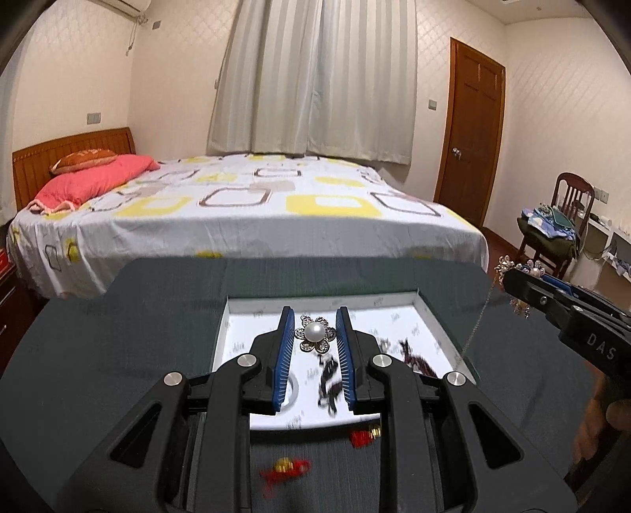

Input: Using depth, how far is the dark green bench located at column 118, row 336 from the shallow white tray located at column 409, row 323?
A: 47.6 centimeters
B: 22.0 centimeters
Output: A
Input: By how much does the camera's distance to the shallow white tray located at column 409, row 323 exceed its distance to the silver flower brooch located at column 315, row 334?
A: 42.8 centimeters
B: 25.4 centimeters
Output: B
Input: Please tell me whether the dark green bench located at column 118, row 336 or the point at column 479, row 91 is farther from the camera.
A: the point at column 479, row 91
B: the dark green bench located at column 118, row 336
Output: A
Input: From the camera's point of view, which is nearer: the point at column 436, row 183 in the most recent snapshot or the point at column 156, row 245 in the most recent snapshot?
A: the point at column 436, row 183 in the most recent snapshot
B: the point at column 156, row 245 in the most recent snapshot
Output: B
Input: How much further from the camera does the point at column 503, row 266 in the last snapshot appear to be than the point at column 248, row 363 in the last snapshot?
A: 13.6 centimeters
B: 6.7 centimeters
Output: B
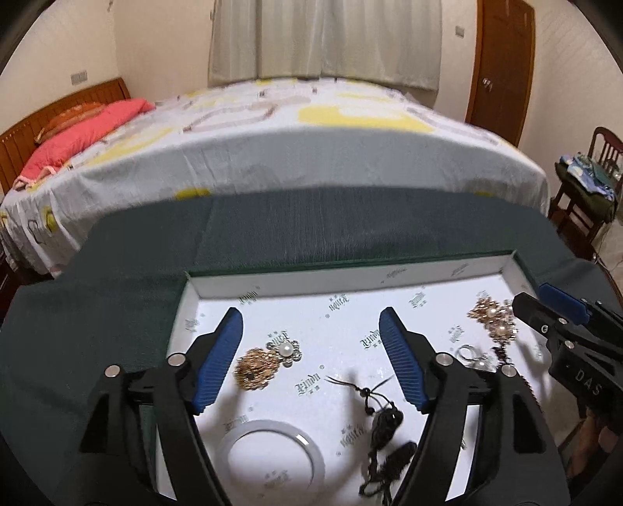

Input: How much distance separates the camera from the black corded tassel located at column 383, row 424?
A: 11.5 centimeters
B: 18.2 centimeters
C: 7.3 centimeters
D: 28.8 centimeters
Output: A
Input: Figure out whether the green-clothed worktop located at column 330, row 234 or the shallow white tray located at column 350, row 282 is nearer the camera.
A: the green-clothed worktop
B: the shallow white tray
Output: B
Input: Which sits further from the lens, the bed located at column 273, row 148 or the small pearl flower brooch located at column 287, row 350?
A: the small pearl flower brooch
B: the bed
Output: B
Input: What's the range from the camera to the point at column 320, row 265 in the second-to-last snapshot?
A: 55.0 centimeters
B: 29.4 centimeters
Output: A
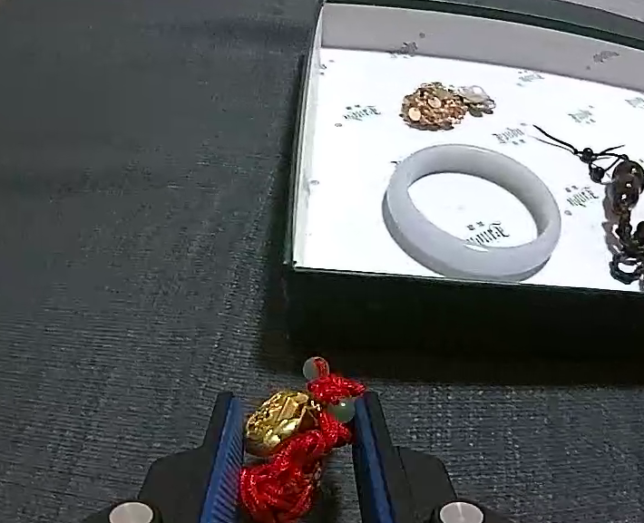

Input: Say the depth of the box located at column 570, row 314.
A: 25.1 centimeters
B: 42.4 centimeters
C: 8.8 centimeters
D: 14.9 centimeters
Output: D
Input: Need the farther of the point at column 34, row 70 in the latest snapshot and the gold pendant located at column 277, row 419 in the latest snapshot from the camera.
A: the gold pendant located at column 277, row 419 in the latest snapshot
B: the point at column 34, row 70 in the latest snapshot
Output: B
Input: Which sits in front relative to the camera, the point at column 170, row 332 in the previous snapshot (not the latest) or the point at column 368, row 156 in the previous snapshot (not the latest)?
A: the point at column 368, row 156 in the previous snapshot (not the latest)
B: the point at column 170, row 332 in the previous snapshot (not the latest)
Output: B
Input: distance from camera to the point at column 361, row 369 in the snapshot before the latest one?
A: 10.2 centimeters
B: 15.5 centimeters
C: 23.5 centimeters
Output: B
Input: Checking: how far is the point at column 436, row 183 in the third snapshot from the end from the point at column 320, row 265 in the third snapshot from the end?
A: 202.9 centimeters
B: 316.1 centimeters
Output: A
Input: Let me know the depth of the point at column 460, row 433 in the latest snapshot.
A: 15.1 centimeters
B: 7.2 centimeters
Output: A
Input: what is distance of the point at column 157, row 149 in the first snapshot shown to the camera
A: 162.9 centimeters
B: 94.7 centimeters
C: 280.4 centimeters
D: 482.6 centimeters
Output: A
